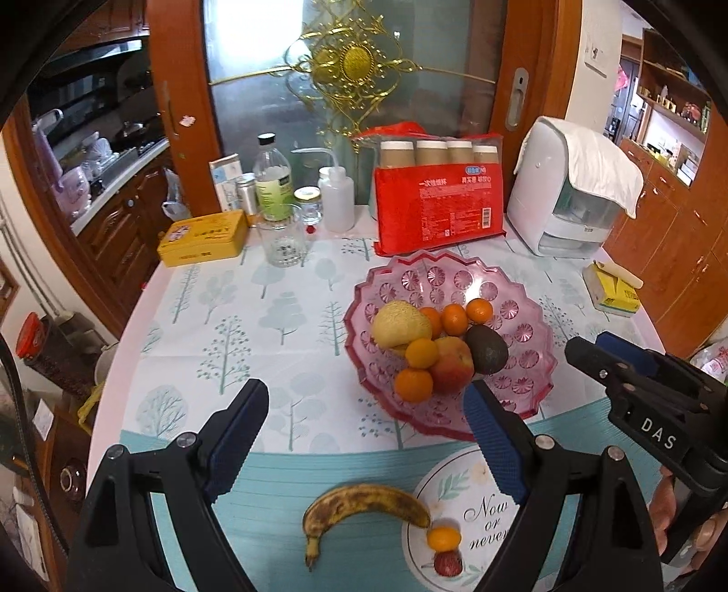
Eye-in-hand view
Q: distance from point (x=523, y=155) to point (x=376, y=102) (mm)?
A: Approximately 333 mm.
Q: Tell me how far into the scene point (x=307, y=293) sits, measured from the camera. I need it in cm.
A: Roughly 44.7 cm.
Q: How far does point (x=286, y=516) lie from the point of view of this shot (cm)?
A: Roughly 24.2 cm from the viewpoint.
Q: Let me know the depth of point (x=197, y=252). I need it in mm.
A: Its depth is about 479 mm.
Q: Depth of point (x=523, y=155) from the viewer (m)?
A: Looks like 0.469 m.
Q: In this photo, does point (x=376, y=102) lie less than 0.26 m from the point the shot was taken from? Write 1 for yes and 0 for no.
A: 0
